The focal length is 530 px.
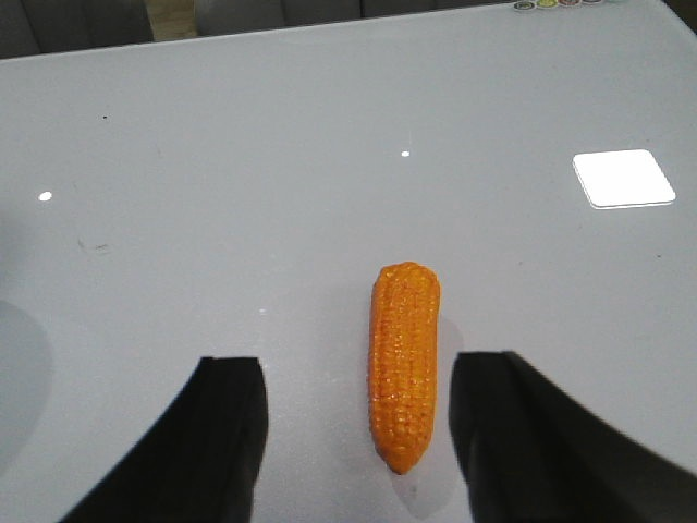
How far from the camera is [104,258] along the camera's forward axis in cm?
45.9

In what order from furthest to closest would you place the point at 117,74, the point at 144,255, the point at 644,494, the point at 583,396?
the point at 117,74, the point at 144,255, the point at 583,396, the point at 644,494

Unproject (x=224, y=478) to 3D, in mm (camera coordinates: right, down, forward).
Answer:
(-17, 33, 78)

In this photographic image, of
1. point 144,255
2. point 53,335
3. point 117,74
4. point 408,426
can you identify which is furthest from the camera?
point 117,74

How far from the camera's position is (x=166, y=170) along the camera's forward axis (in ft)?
1.765

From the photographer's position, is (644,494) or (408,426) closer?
(644,494)

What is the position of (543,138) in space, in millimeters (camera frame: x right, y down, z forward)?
(189, -104, 512)

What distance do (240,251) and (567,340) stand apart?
0.852 feet

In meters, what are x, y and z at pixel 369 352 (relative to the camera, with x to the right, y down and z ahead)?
(0.016, 0.065, 0.336)

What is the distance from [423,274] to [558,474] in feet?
0.926

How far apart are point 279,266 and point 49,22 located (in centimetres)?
85.4

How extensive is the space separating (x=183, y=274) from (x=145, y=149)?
7.77 inches

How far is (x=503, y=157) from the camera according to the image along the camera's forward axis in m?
0.499

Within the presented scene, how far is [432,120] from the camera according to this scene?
1.808ft

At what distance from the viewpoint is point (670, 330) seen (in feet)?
1.173

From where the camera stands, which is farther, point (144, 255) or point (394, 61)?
point (394, 61)

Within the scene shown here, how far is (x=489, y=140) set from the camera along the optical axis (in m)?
0.520

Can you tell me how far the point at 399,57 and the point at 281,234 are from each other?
0.316 m

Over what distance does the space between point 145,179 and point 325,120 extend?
193 millimetres

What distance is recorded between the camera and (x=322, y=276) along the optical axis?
0.422 metres

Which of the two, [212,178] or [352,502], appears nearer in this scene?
[352,502]

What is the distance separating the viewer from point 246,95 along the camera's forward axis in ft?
2.046

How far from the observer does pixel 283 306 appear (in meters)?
0.404
